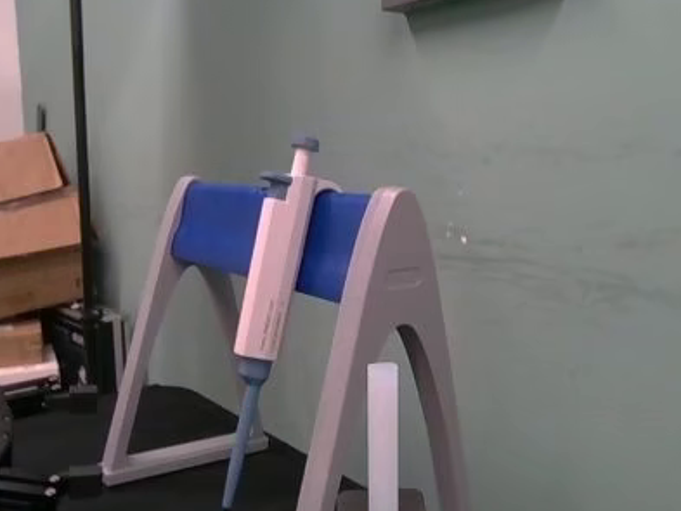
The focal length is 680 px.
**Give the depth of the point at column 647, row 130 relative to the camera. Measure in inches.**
25.6in

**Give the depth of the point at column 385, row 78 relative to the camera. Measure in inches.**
36.7in

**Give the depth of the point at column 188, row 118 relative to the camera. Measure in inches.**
55.3in

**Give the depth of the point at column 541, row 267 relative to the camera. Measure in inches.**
29.8in

